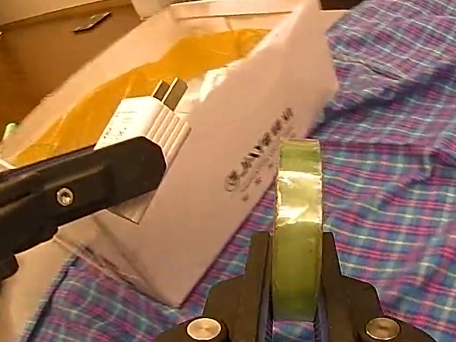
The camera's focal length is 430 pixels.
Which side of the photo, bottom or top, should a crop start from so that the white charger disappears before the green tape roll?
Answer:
top
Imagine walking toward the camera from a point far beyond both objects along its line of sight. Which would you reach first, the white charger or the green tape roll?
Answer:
the white charger
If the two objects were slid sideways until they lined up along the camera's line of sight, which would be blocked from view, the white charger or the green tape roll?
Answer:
the white charger
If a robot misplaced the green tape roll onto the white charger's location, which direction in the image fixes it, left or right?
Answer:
right
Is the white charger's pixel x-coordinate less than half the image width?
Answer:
yes
